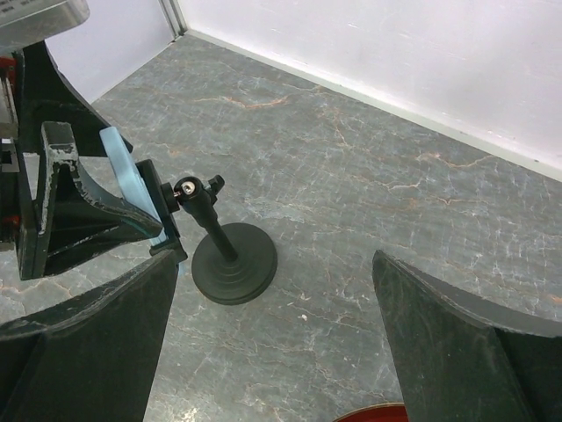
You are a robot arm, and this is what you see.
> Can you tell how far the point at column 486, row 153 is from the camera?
49.5 centimeters
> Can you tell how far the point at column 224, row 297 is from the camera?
42.1 centimeters
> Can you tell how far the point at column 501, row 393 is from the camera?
6.6 centimeters
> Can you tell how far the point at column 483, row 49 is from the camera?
43.3 centimeters
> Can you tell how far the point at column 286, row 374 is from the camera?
37.6 centimeters
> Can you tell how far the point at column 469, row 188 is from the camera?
46.8 centimeters
